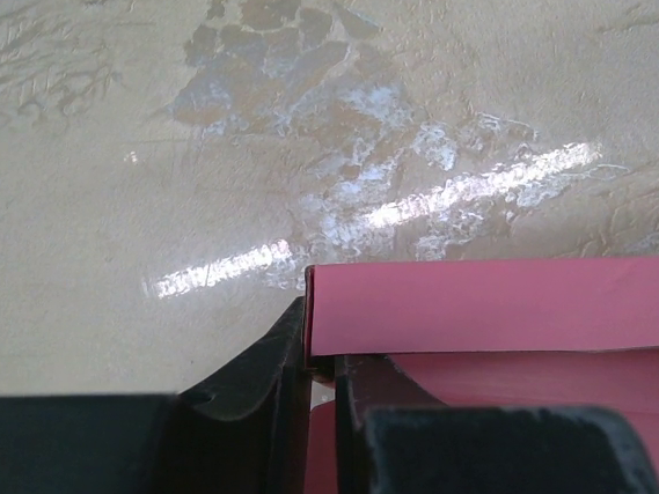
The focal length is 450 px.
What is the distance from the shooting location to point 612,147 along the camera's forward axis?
171mm

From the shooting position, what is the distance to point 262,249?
0.628 ft

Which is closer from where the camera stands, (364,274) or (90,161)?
(364,274)

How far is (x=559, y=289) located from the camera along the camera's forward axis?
9.8 cm

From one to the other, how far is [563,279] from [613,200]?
95 millimetres

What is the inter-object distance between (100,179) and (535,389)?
0.665ft

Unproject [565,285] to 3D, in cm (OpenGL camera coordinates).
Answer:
(5.3, -0.9, -9.8)

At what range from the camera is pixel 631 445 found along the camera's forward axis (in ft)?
0.10

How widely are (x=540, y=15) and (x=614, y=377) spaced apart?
0.15 m

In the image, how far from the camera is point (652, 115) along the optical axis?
16.9 cm

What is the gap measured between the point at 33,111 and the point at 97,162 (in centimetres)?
4.3

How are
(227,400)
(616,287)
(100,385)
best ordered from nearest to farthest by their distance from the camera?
(227,400) → (616,287) → (100,385)

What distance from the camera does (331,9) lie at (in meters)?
0.19

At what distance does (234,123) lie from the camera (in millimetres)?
198

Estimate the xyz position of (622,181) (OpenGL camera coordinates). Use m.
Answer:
(0.114, 0.026, -0.169)

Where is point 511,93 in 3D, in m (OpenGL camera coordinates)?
(0.074, 0.063, -0.179)

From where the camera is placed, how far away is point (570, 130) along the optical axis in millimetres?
174

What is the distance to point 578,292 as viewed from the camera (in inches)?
3.82

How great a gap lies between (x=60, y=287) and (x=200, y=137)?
0.302 ft

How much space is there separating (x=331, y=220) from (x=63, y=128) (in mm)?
134

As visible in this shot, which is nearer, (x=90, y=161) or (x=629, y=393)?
(x=629, y=393)

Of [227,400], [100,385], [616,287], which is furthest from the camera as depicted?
[100,385]

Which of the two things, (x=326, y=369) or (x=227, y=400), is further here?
(x=326, y=369)
